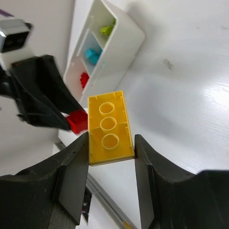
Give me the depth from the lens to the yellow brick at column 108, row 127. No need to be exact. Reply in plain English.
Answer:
The yellow brick at column 108, row 127 has a depth from the camera of 142 mm.
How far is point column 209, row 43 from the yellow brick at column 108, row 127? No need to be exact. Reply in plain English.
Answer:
A string stretched from point column 209, row 43 to the yellow brick at column 108, row 127 would measure 269 mm.
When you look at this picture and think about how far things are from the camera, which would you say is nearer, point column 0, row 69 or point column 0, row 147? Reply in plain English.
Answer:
Of point column 0, row 69 and point column 0, row 147, the camera is closer to point column 0, row 69.
